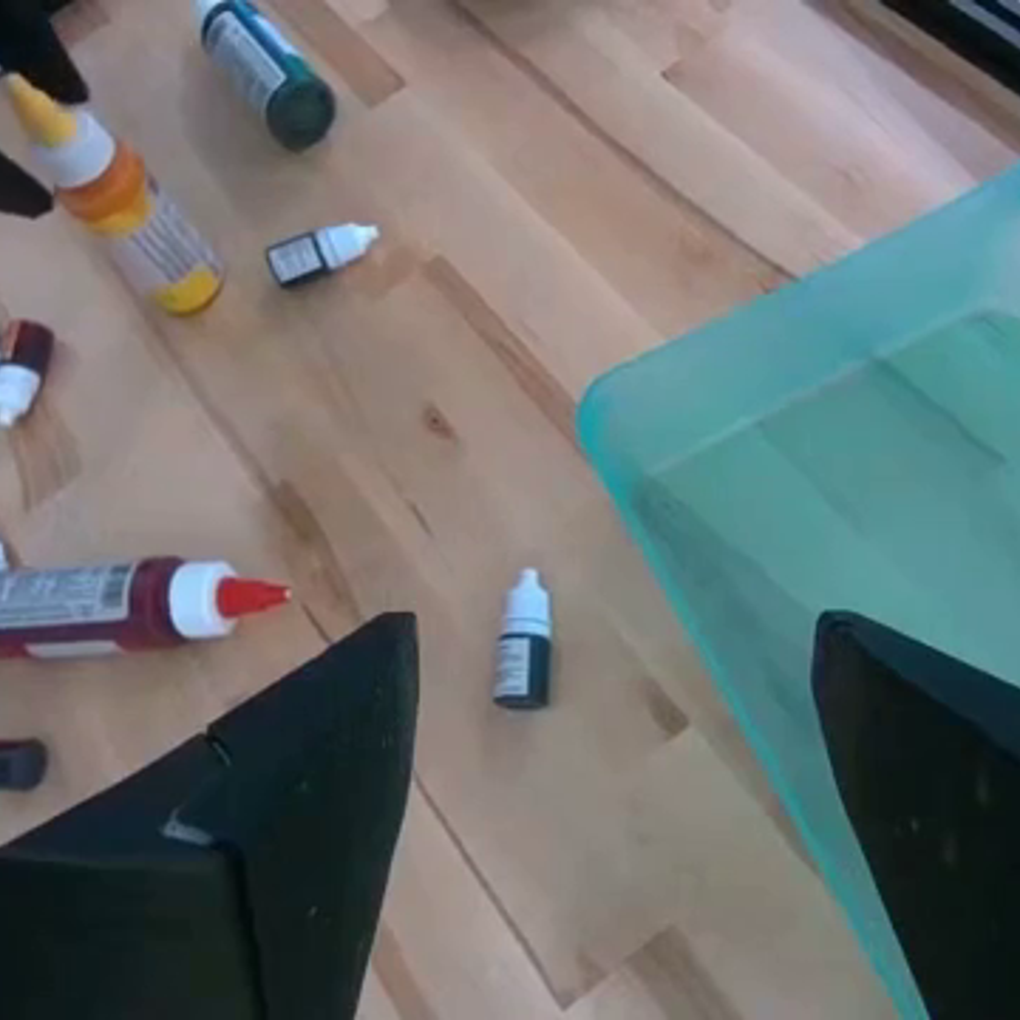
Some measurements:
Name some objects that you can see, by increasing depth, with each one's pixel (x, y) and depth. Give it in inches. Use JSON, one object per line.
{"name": "small dropper bottle", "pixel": [525, 641], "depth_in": 12.4}
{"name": "small dropper bottle", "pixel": [301, 259], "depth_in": 15.7}
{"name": "dark green bottle", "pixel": [296, 106], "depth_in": 16.6}

